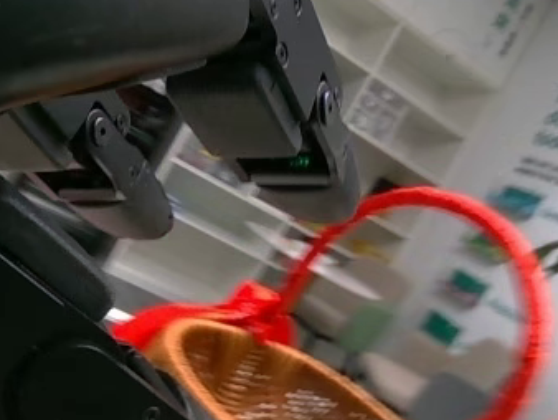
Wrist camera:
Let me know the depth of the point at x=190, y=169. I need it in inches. Around 159.0 inches.
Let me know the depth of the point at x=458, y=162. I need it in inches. Around 163.0 inches.
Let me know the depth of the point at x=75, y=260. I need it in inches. Around 3.6 inches.
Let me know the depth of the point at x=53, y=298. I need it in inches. Around 3.4 inches.
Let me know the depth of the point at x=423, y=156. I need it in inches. Around 172.4 inches.
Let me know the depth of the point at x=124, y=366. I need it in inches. Around 3.6 inches.
